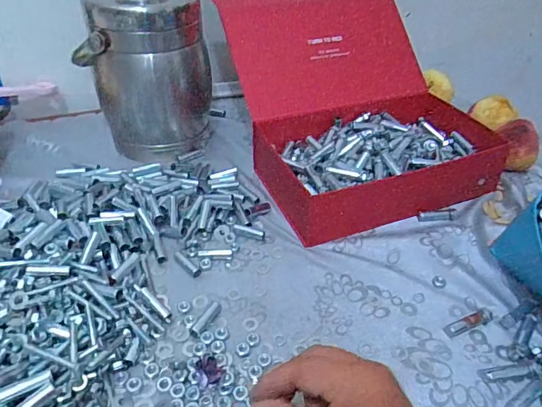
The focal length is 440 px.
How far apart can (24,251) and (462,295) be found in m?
0.452

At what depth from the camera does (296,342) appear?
16.79 inches

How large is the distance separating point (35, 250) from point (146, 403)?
0.196 meters

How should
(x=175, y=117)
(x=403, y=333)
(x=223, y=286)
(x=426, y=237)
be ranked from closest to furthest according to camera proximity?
(x=403, y=333) < (x=223, y=286) < (x=426, y=237) < (x=175, y=117)

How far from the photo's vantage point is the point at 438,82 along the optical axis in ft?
2.503

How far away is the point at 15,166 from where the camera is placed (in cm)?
64.3

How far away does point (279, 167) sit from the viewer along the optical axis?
0.606 meters

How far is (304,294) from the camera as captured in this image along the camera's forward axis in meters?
0.471

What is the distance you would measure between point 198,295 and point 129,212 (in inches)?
5.57

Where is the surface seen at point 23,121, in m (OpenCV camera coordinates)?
(-0.404, -0.134, 0.745)

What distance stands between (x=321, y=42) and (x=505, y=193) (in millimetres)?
342

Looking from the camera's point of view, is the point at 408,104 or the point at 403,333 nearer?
the point at 403,333

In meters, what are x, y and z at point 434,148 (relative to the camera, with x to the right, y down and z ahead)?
(0.216, -0.073, 0.577)

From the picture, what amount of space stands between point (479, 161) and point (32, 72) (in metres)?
0.686

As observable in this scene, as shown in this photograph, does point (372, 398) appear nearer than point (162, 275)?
Yes

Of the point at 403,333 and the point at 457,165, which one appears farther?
the point at 457,165

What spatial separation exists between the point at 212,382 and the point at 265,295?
4.45 inches

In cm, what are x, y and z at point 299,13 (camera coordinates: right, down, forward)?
(4.2, -28.4, 66.1)

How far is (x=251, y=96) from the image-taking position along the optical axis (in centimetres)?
61.8

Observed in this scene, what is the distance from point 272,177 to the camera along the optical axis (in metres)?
0.618

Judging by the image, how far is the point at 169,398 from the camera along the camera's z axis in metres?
0.379

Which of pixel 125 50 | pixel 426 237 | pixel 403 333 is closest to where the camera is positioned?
pixel 403 333

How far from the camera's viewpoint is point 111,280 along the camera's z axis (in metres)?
0.450
